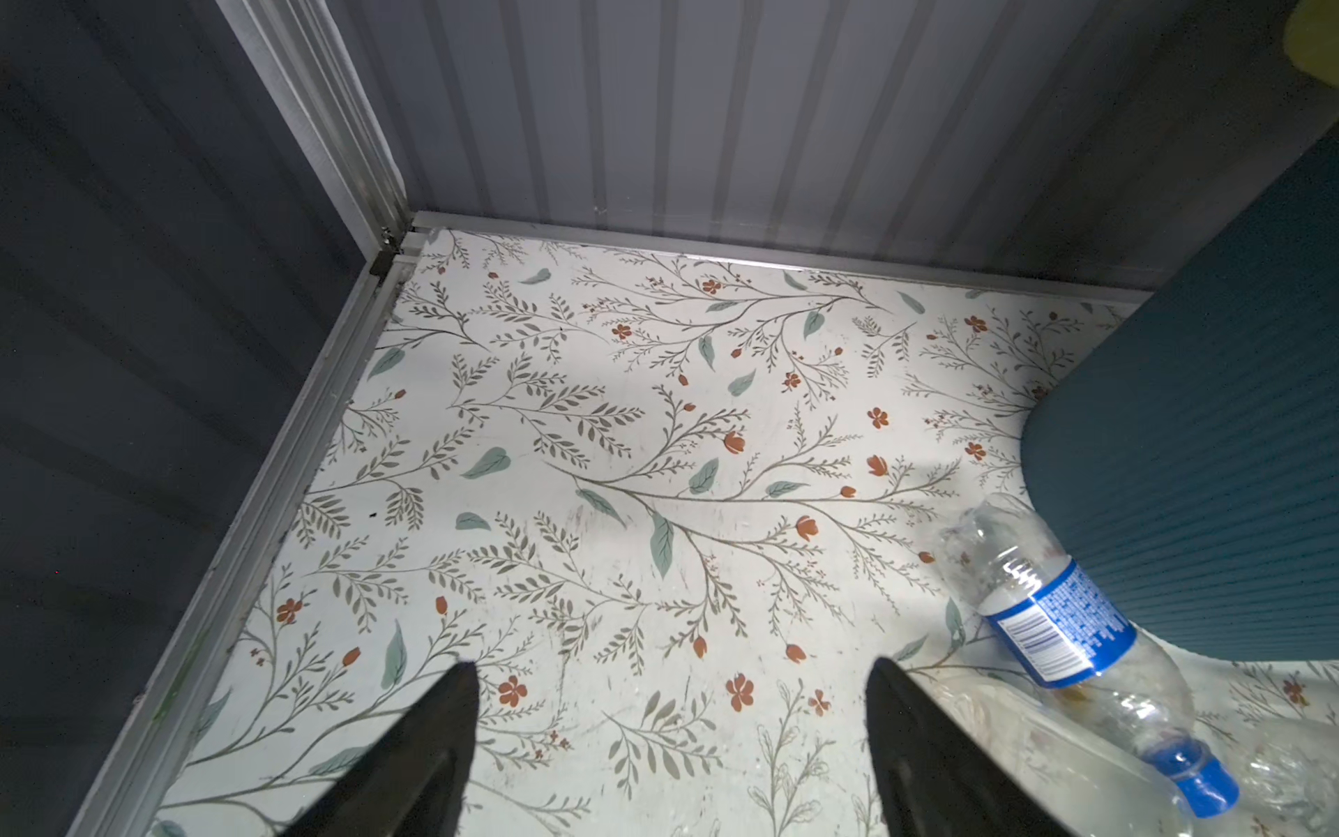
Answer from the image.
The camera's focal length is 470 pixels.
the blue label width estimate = 0.053m
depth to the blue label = 0.244m
